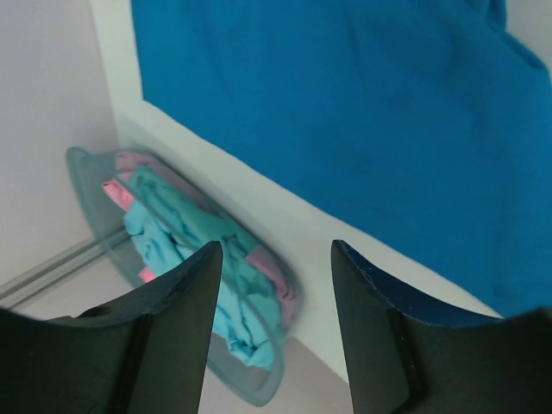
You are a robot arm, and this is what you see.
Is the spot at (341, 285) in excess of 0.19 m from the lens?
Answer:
nope
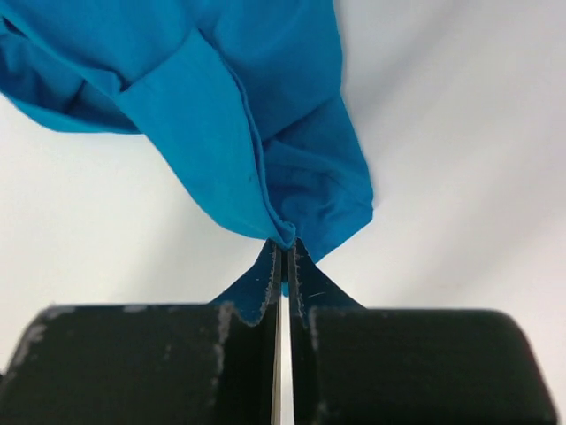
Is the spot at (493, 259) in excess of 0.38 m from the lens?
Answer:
nope
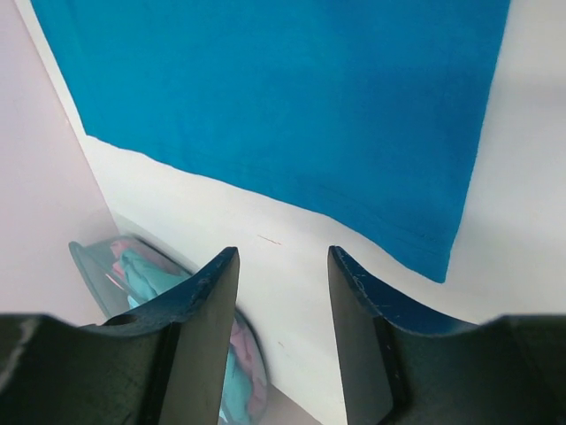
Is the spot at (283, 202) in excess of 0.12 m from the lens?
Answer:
yep
